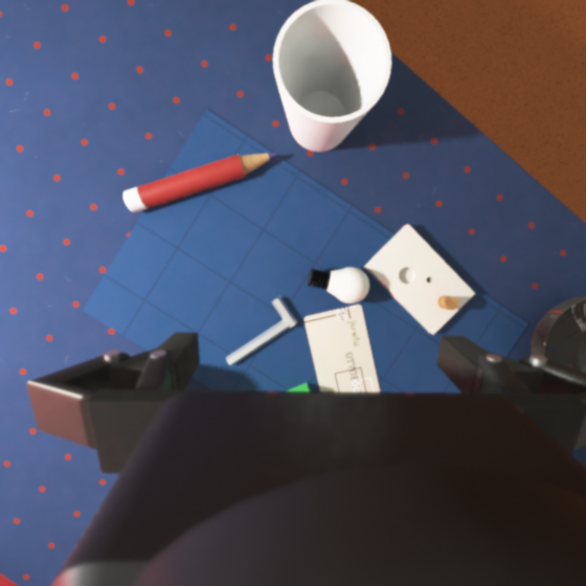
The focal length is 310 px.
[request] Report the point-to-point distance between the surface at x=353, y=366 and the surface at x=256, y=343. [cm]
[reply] 9 cm
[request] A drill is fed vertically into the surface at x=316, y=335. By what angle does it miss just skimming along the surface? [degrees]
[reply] 90°
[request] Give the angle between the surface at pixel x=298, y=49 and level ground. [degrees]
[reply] 81°
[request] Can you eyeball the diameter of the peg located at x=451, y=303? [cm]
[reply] 1 cm
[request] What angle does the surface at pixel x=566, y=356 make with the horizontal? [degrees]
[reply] 0°
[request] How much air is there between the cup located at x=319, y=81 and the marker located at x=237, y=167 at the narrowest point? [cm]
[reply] 2 cm
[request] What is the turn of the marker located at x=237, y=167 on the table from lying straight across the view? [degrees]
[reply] 18°
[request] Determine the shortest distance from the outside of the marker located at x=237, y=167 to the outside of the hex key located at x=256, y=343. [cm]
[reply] 11 cm
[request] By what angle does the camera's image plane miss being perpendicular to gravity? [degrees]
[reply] 4°
